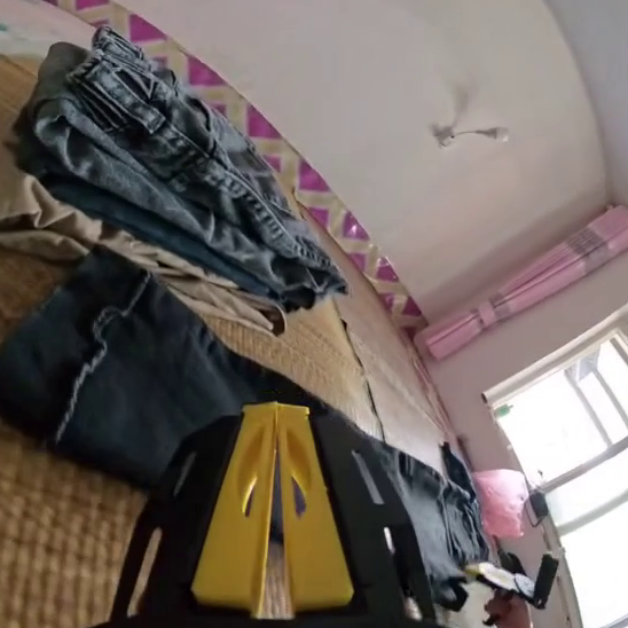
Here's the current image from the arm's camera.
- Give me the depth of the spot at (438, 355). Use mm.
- I'd estimate 2298 millimeters.
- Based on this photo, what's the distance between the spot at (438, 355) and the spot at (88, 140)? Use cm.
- About 240.8 centimeters.
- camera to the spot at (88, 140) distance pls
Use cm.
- Depth: 17.6 centimeters.
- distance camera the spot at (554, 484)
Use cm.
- Looks like 147.1 centimeters.
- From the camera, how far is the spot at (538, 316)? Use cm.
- The camera is 205.0 centimeters from the spot at (538, 316).
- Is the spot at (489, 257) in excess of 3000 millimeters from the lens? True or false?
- false
